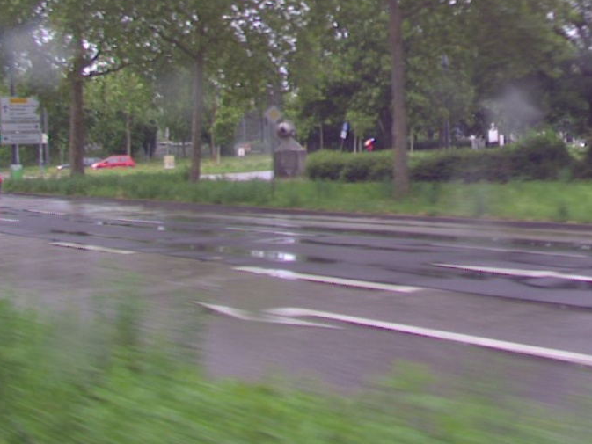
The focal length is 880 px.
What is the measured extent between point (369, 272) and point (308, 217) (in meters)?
12.0

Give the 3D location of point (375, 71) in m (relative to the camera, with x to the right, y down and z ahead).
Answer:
(4.58, -8.46, 50.74)

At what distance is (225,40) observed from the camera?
104 feet

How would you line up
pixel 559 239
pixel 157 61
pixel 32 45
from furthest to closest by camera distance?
pixel 32 45, pixel 157 61, pixel 559 239

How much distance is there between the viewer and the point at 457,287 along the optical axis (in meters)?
9.40

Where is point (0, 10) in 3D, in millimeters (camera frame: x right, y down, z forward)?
(-12094, -8735, 39833)

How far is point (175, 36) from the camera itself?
40.3 m

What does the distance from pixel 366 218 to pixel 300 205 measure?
3737mm

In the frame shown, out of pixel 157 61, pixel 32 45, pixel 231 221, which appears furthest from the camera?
pixel 32 45

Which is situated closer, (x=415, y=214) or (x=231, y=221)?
(x=415, y=214)

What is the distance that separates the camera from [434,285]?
31.5 ft

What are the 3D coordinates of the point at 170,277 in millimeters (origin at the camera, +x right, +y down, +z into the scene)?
(-1510, 660, 11733)

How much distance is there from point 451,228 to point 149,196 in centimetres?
1572

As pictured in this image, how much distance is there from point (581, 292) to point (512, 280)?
1138 mm

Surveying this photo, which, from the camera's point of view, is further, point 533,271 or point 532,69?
point 532,69

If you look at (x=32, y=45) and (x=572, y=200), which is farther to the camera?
(x=32, y=45)

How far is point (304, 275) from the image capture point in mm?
11293

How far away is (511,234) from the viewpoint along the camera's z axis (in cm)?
1786

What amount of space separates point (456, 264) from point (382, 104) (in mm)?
42761

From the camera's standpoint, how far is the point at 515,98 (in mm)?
29575

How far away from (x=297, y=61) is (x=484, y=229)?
55.3 feet

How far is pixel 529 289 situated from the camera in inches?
355

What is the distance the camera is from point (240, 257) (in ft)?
43.7
